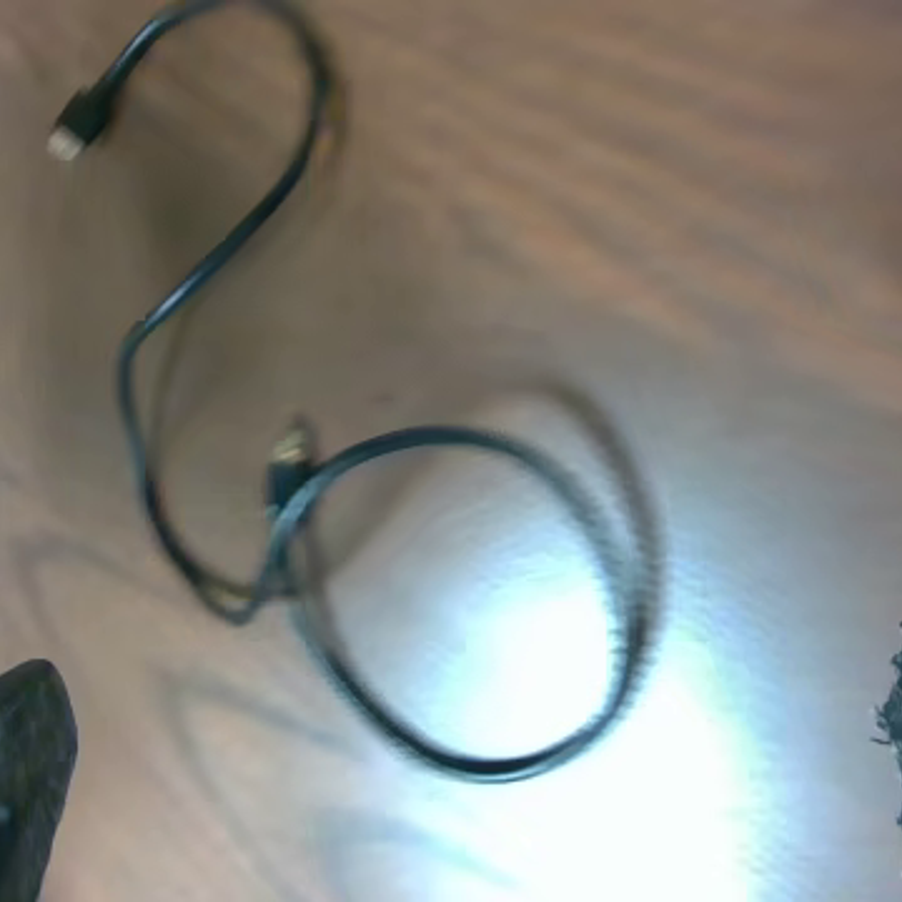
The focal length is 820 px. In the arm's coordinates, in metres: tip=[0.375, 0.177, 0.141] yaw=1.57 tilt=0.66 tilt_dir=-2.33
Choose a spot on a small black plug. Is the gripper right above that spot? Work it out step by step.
Small black plug: pixel (83, 116)
Going straight down, the gripper lands at: (728, 577)
Offset right in the image ~ -0.262 m
Offset up in the image ~ 0.177 m
Image right, in the arm's axes = (cos(yaw), sin(yaw)) = (cos(1.57), sin(1.57)) = (0.001, 1.000)
Image up, in the arm's axes = (-sin(yaw), cos(yaw)) = (-1.000, 0.001)
Move = offset right * image right + offset up * image up = -0.262 * (0.001, 1.000) + 0.177 * (-1.000, 0.001) = (-0.177, -0.262) m
Goal = tip + move = (0.375, 0.177) + (-0.177, -0.262) = (0.198, -0.085) m
Distance to move = sqrt((-0.177)**2 + (-0.262)**2) = 0.316 m
Lined up (within 0.02 m)? 0.316 >= 0.02, so no
